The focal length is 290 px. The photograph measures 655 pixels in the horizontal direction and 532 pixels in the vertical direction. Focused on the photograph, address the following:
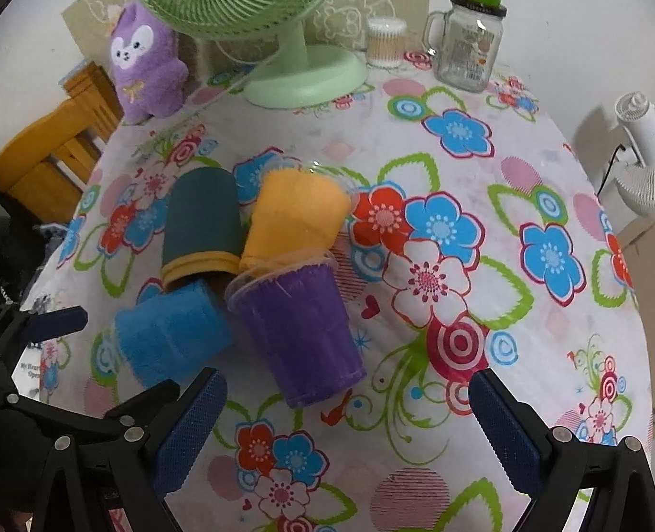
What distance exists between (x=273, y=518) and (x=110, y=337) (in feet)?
0.734

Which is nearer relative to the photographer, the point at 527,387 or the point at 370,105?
the point at 527,387

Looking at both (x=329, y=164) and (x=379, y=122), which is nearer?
(x=329, y=164)

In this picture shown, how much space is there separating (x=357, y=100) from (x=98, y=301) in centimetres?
38.0

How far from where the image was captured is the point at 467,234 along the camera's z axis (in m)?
0.232

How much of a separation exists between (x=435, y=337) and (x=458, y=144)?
0.694 ft

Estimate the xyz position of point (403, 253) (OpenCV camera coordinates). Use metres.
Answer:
(0.061, -0.011, 0.231)

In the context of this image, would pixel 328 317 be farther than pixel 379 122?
No

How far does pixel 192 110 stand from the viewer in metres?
0.367

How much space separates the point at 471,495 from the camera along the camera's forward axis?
0.477 feet

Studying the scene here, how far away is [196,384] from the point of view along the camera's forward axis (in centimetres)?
9.4

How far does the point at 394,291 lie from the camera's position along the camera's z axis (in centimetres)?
21.7

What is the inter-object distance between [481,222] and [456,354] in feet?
0.395

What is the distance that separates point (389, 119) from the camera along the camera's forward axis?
0.994 feet

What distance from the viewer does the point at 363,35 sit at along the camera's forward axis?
0.364 meters

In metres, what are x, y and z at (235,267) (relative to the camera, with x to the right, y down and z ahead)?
(-0.064, 0.000, 0.198)

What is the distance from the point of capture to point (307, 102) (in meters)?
0.326
